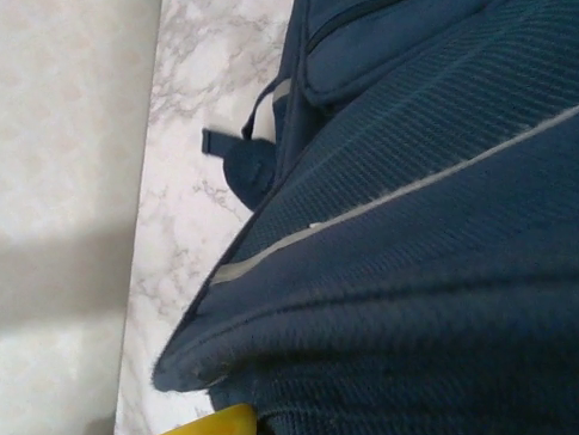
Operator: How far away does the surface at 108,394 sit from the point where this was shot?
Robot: 68.0cm
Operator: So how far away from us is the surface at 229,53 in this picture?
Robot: 47.2cm
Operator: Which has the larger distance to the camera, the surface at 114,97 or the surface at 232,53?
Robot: The surface at 114,97
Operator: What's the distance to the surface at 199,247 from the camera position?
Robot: 48.2cm
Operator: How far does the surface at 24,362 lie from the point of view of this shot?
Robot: 60.0cm
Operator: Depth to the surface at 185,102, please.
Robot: 53.5cm
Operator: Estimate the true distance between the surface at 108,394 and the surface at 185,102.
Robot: 45.1cm
